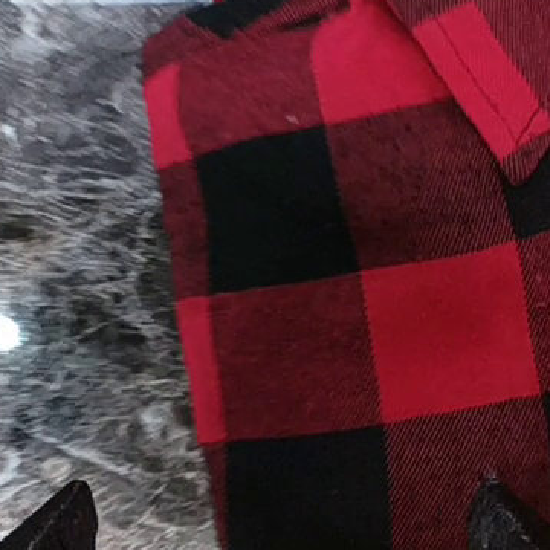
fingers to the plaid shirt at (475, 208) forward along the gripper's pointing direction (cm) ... 4
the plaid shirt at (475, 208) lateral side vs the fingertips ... right
